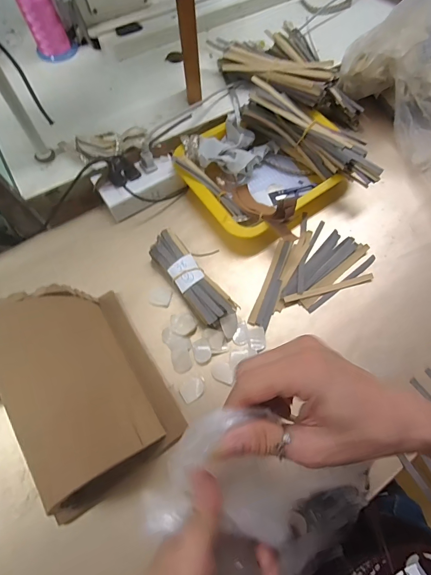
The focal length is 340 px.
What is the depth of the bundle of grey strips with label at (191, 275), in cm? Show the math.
Endpoints: (157, 236), (227, 316)
Actual size ≈ 14.4 cm
Size in pixels = sqrt((227 - 157)^2 + (316 - 236)^2) = 106 px
Distance = focal length * actual size / size in pixels = 340 * 14.4 / 106 = 46.2 cm
